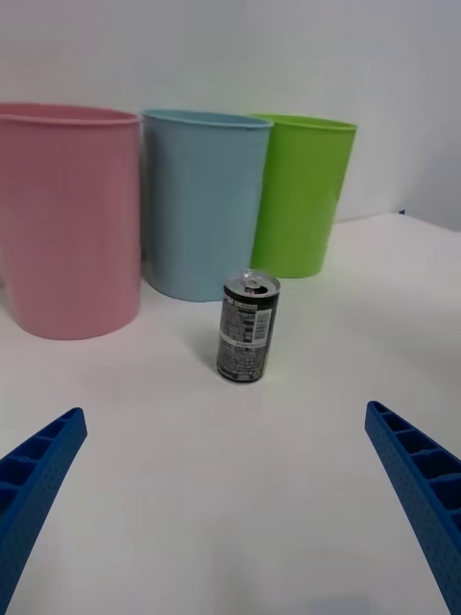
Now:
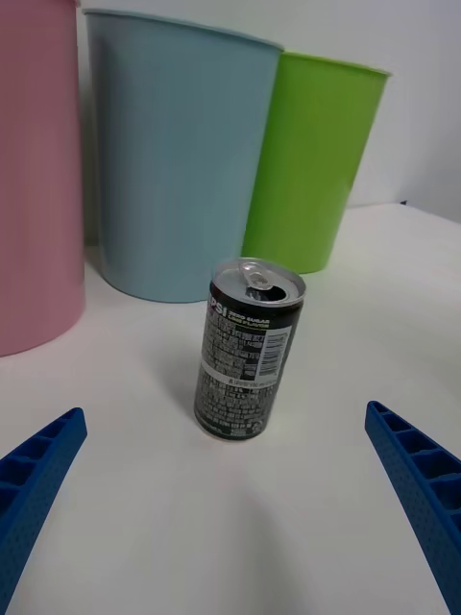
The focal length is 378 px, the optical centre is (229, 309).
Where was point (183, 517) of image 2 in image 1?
[211, 419]
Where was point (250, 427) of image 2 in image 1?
[251, 374]
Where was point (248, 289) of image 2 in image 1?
[246, 288]
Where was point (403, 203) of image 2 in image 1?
[401, 212]
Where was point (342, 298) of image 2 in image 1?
[329, 295]
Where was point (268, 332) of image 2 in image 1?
[257, 312]
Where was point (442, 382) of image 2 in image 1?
[392, 352]
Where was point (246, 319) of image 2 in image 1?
[244, 305]
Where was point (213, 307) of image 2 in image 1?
[226, 299]
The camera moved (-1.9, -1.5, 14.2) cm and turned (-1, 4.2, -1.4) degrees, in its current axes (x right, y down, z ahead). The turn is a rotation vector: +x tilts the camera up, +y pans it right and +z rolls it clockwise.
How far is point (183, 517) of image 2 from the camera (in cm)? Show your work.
In image 1: (211, 419)
Lens distortion: small
Corrected for the turn = (211, 419) rotated by (1, -4.2, 1.4) degrees = (181, 412)
Disparity in y = 412 - 517 = -105 px
Pixels from centre = 412 - 309 = 103 px
Depth = (focal length * move down - pixels from centre * move ahead) / disparity = (378 * (-1.5) - 103 * 14.2) / (-105) = (-567 - 1462.6) / (-105) = -2029.6 / (-105) = 19.3 cm
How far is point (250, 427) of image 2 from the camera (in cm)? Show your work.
In image 1: (251, 374)
Lens distortion: small
Corrected for the turn = (251, 374) rotated by (1, -4.2, 1.4) degrees = (222, 367)
Disparity in y = 367 - 427 = -60 px
Pixels from centre = 367 - 309 = 58 px
Depth = (focal length * move down - pixels from centre * move ahead) / disparity = (378 * (-1.5) - 58 * 14.2) / (-60) = (-567 - 823.6) / (-60) = -1390.6 / (-60) = 23.2 cm
